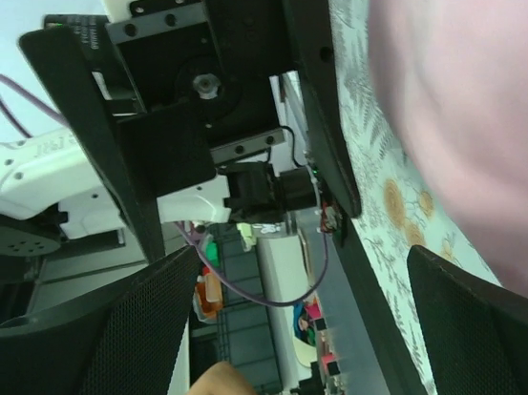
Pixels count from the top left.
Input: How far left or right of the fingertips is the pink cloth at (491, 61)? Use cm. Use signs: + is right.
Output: 6.5
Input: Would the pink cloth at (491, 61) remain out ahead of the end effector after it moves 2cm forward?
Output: Yes
